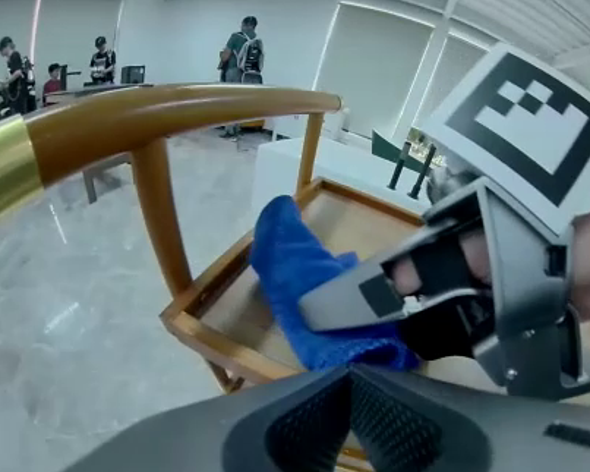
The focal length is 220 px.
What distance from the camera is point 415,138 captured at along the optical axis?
323.2 cm

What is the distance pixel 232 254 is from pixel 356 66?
160.26 inches

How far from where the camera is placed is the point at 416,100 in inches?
114.90

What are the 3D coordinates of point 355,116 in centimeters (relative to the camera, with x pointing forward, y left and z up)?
(345.0, -92.9, 203.7)

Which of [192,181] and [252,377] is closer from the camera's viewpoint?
[252,377]

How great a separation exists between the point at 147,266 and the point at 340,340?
125.6cm

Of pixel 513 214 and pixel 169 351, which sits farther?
pixel 169 351

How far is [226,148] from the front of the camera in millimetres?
2860

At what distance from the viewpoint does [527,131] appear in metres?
0.060

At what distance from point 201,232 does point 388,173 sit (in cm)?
111.3

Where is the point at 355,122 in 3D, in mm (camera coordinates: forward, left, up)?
(3497, -942, 1952)

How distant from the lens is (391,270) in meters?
0.105

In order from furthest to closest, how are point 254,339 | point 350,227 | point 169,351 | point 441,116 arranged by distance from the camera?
point 169,351
point 350,227
point 254,339
point 441,116

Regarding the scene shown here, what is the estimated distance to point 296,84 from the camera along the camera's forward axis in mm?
3450

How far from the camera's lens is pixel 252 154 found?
278.5 cm

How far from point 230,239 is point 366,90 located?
3.352 metres

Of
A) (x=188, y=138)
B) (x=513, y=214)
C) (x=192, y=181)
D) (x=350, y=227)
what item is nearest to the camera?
(x=513, y=214)

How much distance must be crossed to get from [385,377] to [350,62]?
13.794 ft

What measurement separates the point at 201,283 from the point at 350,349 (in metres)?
0.118

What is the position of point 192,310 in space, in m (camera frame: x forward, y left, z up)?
(0.153, 0.075, -0.051)

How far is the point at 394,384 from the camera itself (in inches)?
2.19

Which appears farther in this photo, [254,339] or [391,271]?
[254,339]

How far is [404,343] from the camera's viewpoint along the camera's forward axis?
122 millimetres
